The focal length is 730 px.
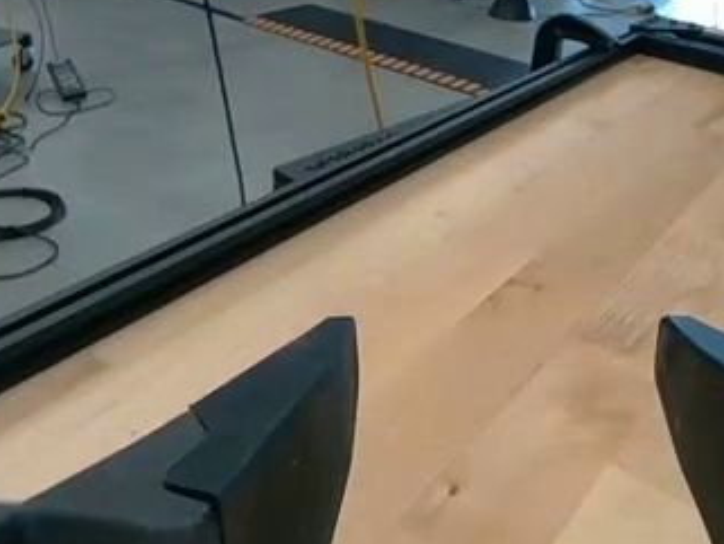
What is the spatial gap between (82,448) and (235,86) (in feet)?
9.200

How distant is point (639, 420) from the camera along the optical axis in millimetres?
295

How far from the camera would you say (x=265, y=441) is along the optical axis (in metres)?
0.070

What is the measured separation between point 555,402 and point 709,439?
224 mm

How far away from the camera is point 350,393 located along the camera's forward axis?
9.9cm

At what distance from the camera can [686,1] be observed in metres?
4.242

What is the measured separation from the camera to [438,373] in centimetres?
31.9

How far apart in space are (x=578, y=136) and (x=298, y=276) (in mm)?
273

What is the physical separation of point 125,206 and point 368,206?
183.8 centimetres

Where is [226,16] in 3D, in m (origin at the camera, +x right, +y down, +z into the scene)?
(-0.684, -1.308, 3.774)

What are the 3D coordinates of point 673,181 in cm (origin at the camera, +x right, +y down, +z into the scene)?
(21.4, -6.2, 47.9)

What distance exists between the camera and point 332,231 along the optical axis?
415 mm

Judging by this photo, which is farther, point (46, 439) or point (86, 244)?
point (86, 244)

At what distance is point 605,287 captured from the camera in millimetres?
375

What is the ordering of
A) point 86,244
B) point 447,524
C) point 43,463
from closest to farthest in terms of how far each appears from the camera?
point 447,524
point 43,463
point 86,244

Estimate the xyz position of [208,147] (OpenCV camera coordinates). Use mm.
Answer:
(-500, -414, 2476)

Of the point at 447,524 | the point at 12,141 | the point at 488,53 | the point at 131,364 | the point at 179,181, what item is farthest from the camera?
the point at 488,53

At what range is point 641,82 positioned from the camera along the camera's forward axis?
25.42 inches

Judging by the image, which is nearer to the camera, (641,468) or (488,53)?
(641,468)

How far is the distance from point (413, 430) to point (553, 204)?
213mm

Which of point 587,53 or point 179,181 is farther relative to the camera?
point 179,181

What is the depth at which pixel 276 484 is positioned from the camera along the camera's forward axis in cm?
7.2

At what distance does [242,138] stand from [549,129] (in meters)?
2.088
